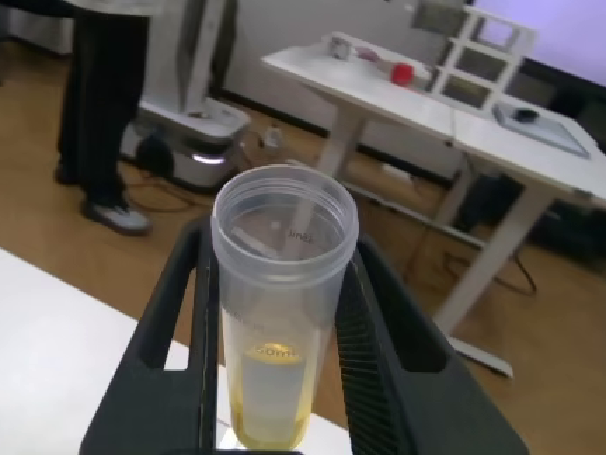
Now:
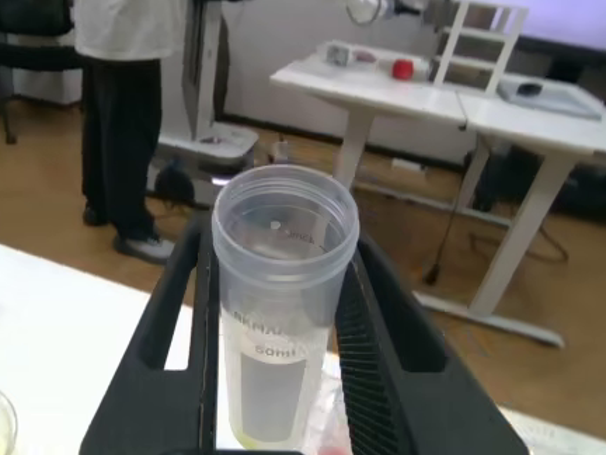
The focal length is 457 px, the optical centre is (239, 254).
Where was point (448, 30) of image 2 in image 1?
[453, 40]
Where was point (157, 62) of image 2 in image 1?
[146, 20]
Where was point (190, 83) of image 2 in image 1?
[185, 51]
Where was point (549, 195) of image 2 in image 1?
[524, 225]
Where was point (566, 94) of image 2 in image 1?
[560, 127]
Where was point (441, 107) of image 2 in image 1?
[433, 119]
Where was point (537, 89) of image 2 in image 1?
[533, 116]
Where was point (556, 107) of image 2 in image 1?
[548, 138]
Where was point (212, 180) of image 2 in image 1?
[194, 156]
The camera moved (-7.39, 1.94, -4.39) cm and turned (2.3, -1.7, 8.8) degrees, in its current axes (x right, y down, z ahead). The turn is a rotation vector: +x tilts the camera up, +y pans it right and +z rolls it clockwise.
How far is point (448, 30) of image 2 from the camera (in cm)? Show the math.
Match in image 1: (453, 40)
Lens distortion: small
Without the rotation = (453, 40) rotated by (-2.3, 1.7, -8.8) degrees = (432, 28)
Disparity in x = 432 - 448 = -16 px
Pixels from centre = 432 - 239 = 193 px
Depth = (focal length * move right - pixels from centre * move ahead) / disparity = (457 * (-7.39) - 193 * (-4.39)) / (-16) = (-3377.23 - (-847.27)) / (-16) = -2529.96 / (-16) = 158.1 cm
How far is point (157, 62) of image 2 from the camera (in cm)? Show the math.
Match in image 1: (146, 20)
Lens distortion: small
Without the rotation = (146, 20) rotated by (-2.3, 1.7, -8.8) degrees = (129, 59)
Disparity in x = 129 - 157 = -28 px
Pixels from centre = 129 - 239 = -110 px
Depth = (focal length * move right - pixels from centre * move ahead) / disparity = (457 * (-7.39) - (-110) * (-4.39)) / (-28) = (-3377.23 - 482.9) / (-28) = -3860.13 / (-28) = 137.9 cm
